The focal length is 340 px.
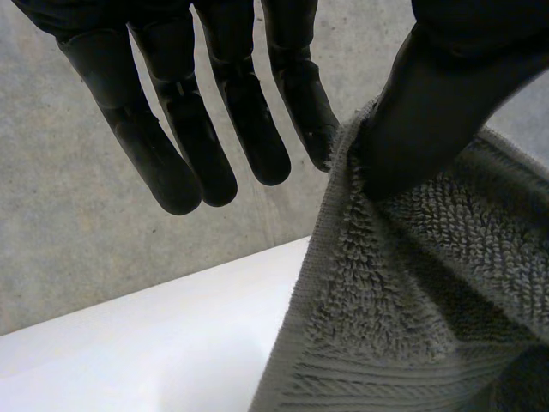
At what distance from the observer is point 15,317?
57.1cm

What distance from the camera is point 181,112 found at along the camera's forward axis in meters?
0.143

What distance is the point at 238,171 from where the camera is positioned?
2.114 ft

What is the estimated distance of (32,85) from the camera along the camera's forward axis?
52.9 cm

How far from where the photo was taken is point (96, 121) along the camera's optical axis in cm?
56.2

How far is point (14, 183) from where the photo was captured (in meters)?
0.541

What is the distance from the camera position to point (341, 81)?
67.9 cm

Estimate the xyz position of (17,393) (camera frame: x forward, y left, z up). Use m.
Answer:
(0.385, 0.296, -0.213)

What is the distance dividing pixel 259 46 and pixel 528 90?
68.5 centimetres

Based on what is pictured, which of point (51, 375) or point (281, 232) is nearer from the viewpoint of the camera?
point (51, 375)

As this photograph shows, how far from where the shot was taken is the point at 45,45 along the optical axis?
0.527 m

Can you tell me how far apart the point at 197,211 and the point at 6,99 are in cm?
34.5

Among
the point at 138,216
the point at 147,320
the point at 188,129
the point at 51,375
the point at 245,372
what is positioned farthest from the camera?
the point at 138,216

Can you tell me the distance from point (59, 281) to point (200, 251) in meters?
0.245

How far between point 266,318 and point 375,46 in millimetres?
583

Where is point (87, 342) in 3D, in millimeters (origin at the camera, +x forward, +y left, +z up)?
(469, 263, -187)

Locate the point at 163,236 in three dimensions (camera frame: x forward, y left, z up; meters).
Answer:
(0.621, 0.207, -0.051)

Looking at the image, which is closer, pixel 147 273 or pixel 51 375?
pixel 51 375

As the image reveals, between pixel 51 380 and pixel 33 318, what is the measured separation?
0.243 metres

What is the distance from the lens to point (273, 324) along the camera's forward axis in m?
0.402

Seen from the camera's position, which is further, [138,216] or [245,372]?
[138,216]

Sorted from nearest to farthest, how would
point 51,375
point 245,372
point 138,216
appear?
point 245,372, point 51,375, point 138,216
